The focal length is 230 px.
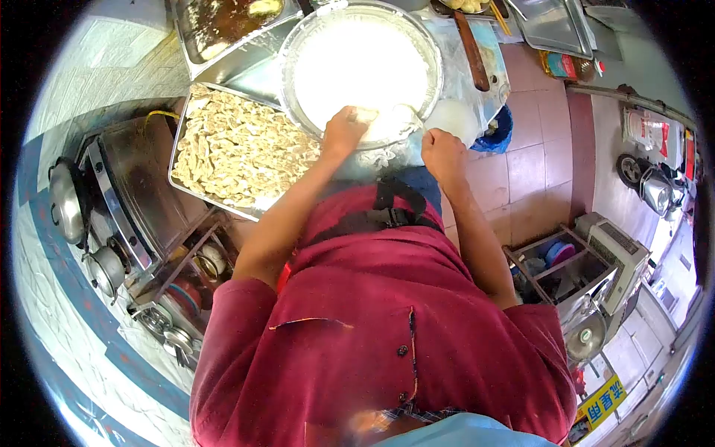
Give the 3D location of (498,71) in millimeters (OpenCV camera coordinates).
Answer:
(426, -513, 483)

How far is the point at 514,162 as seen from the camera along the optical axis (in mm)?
1318

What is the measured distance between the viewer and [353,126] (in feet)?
1.43

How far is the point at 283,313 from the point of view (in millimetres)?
230

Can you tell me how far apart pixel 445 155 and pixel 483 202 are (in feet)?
4.29

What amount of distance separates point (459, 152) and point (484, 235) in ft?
0.53

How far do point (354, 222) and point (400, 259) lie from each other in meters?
0.10

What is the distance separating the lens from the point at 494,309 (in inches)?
9.41

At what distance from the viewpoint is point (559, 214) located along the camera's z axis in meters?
1.56

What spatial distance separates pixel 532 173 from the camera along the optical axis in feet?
4.49

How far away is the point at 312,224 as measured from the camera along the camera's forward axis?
407 mm

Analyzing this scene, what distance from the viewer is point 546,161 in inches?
51.88

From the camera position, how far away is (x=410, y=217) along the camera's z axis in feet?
1.18

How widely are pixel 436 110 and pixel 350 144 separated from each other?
1.031 feet

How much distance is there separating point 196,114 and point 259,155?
0.824 feet

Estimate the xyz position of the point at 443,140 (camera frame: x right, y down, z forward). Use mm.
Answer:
(147, -172, 372)

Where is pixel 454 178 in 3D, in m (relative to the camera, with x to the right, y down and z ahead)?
(0.166, -0.103, 0.382)
